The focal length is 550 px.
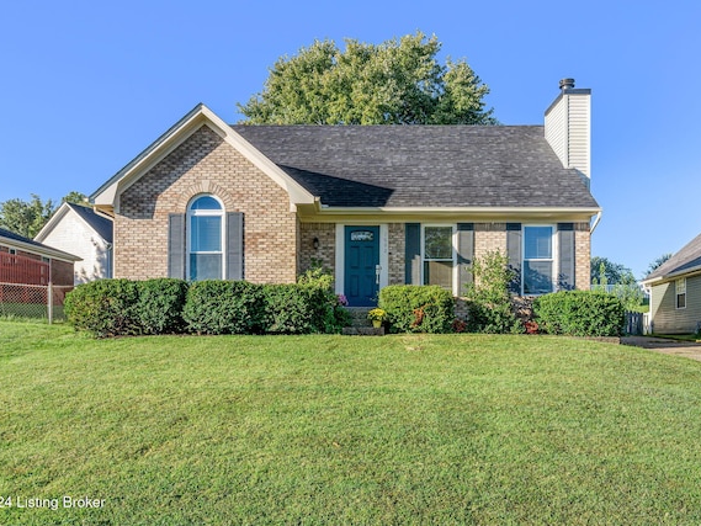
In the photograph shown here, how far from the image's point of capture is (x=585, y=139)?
15.4 m

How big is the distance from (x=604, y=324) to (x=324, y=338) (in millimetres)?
6150

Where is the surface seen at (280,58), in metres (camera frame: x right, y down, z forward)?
(-3.96, -11.55, 31.41)

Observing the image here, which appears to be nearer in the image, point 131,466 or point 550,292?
point 131,466

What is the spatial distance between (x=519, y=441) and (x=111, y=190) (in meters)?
10.6

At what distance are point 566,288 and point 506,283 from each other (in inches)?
61.4

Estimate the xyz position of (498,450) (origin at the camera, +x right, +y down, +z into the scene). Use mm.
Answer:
(1412, 1787, 5267)

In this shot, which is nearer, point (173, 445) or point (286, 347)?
point (173, 445)

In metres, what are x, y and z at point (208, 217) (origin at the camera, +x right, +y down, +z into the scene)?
(-3.30, -1.06, 12.99)

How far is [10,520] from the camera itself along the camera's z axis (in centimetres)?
426

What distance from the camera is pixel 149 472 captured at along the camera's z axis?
4890 millimetres

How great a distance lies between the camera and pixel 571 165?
15.4 metres

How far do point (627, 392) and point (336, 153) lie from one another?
1141 cm

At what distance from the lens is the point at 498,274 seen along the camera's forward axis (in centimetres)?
1374

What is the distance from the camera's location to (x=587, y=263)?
13989mm

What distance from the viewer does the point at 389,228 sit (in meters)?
14.4

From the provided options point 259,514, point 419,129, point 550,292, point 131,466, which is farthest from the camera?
point 419,129

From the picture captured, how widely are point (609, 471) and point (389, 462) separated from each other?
1943mm

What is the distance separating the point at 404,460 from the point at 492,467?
78cm

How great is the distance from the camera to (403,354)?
30.8ft

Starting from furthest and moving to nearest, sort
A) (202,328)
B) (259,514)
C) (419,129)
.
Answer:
(419,129)
(202,328)
(259,514)

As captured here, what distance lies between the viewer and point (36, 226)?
157ft

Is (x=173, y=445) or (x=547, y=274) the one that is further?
(x=547, y=274)
